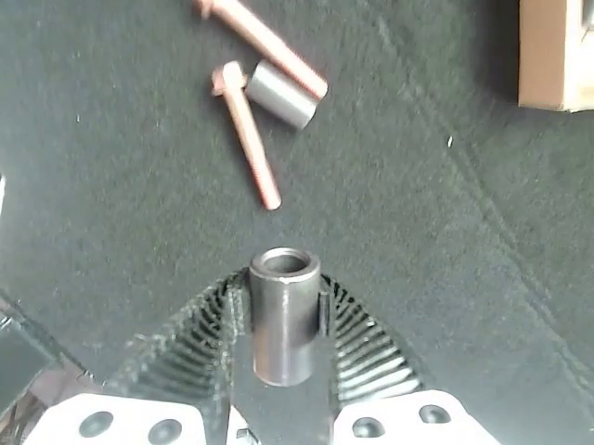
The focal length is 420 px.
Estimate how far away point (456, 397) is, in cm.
28.7
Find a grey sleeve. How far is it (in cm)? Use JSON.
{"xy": [284, 321], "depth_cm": 11.9}
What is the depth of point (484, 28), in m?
0.218
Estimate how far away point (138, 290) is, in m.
0.249
